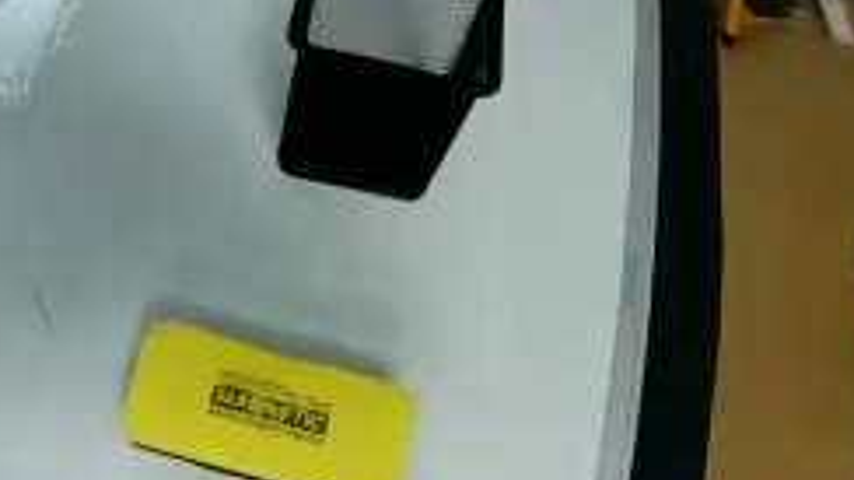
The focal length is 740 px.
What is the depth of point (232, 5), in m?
0.37
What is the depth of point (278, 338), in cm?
31.5
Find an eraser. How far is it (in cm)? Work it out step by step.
Position in the image: (264, 411)
Edges: (131, 374), (407, 455)
Size in pixels = √((407 - 131)² + (455 - 374)²) = 288 px
Actual size ≈ 11.0 cm
Depth = focal length × actual size / size in pixels = 740 × 11.0 / 288 = 28.3 cm
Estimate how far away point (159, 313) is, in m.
0.31
